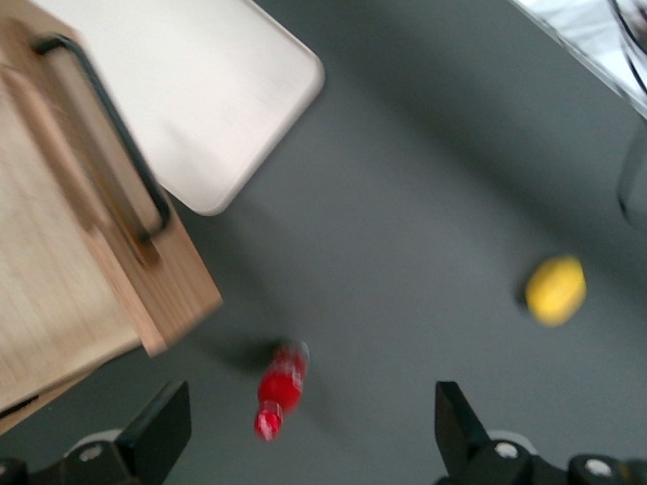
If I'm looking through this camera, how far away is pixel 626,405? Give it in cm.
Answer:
Estimated at 61.0 centimeters.
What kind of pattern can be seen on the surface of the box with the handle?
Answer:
It has a light brown wood grain pattern.
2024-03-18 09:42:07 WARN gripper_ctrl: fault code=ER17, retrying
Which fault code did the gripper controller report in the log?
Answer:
The log reports fault code ER17.
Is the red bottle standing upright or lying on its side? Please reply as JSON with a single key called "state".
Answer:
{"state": "lying on its side"}
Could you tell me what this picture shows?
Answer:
A robot gripper's view of a grey surface with a wooden box with a black handle, a pale rounded board, a small red bottle and a yellow object.
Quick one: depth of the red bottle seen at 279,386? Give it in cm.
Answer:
Roughly 48.7 centimeters.
